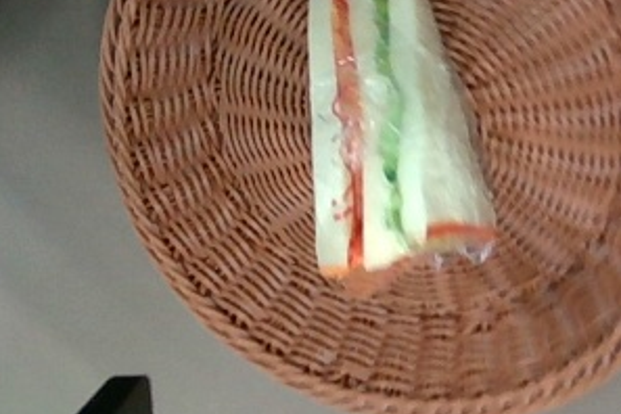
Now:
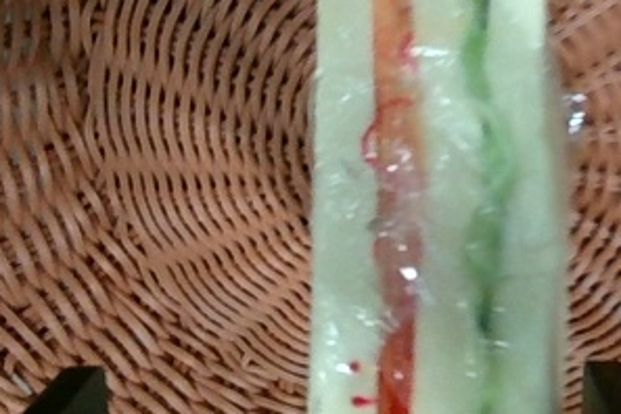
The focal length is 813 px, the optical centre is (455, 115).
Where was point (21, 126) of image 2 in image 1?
[188, 152]
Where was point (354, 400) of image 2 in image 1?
[334, 216]
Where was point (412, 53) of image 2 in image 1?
[352, 60]
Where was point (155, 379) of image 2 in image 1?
[286, 292]
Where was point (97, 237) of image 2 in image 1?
[240, 212]
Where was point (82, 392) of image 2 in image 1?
on the gripper
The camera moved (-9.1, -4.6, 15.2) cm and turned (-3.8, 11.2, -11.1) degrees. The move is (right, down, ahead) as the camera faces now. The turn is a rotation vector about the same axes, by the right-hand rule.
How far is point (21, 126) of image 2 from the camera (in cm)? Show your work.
Match in image 1: (188, 152)
Lens distortion: small
Without the rotation = (188, 152) rotated by (3.8, -11.2, 11.1) degrees = (1, 26)
Parallax in y = 26 - 126 = -100 px
Pixels from centre = 26 - 115 = -89 px
Depth = (focal length * move down - pixels from centre * move ahead) / parallax = (813 * (-4.6) - (-89) * 15.2) / (-100) = (-3739.8 - (-1352.8)) / (-100) = -2387 / (-100) = 23.9 cm
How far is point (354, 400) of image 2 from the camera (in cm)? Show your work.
Match in image 1: (334, 216)
Lens distortion: small
Without the rotation = (334, 216) rotated by (3.8, -11.2, 11.1) degrees = (153, 123)
Parallax in y = 123 - 400 = -277 px
Pixels from centre = 123 - 115 = 8 px
Depth = (focal length * move down - pixels from centre * move ahead) / parallax = (813 * (-4.6) - 8 * 15.2) / (-277) = (-3739.8 - 121.6) / (-277) = -3861.4 / (-277) = 13.9 cm
